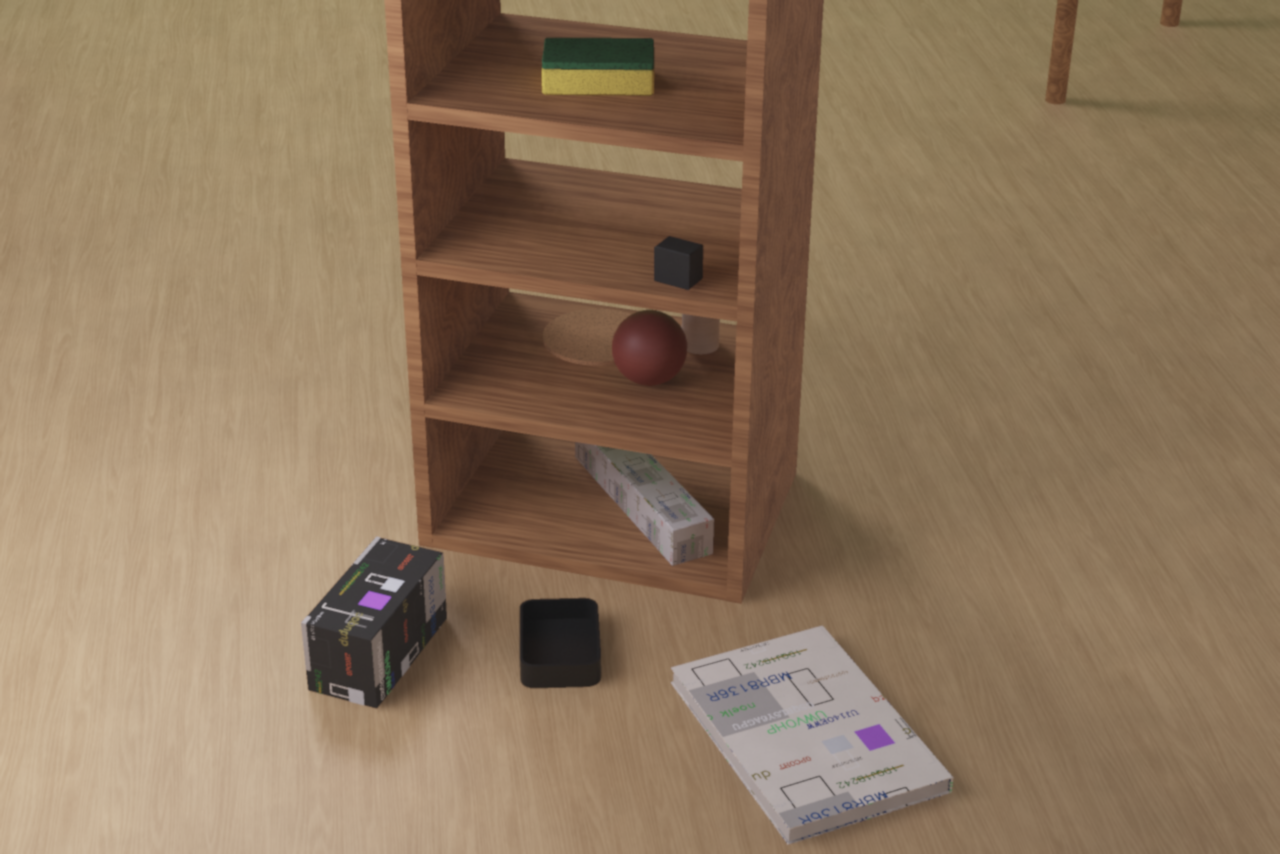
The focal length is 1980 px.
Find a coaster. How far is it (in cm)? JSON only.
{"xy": [584, 336], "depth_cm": 181.4}
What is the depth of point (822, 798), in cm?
149.4
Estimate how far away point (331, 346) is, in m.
2.113
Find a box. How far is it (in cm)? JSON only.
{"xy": [651, 500], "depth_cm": 177.1}
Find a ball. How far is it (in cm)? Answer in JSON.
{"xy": [649, 347], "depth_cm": 170.3}
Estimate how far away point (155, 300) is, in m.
2.199
